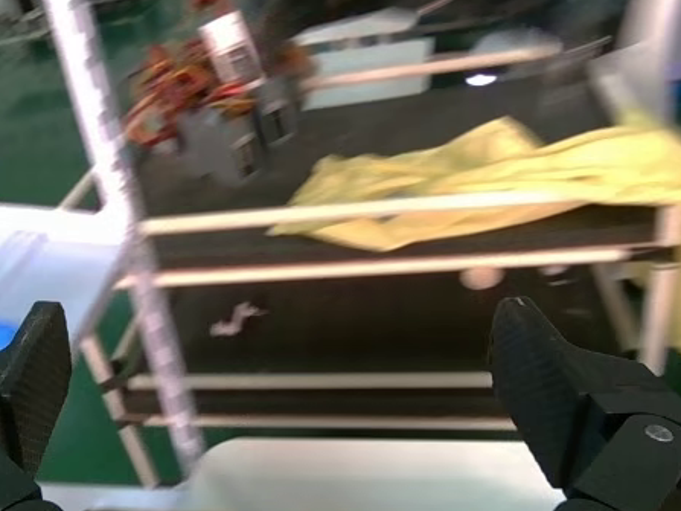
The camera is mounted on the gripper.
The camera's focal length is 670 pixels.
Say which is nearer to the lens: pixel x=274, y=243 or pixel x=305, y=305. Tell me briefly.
Pixel x=274, y=243, I think.
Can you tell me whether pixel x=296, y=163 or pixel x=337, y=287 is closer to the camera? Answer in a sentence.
Pretty sure it's pixel x=296, y=163.
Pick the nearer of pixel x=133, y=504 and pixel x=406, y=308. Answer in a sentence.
It looks like pixel x=133, y=504 is nearer.
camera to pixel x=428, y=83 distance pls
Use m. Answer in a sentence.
Pixel x=428, y=83 sits about 1.92 m away.
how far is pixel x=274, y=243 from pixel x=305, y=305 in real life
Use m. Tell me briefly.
About 0.50 m apart.
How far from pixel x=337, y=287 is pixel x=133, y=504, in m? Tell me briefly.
Roughly 1.12 m.
